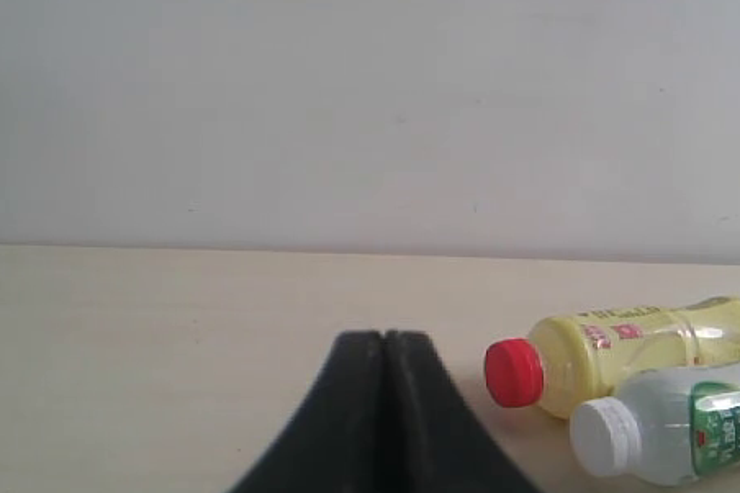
1. Toward which side of the frame must the green label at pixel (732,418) be moved to get to the red cap at pixel (513,372)? Say left or right.
left
2. Would you say the claw sits to the right of the yellow bottle at pixel (572,361)? Yes or no?
no
3. For a robot that picked up the red cap at pixel (513,372), which way would it carry it to reach the white bottle at pixel (673,426), left or right in the frame?
right
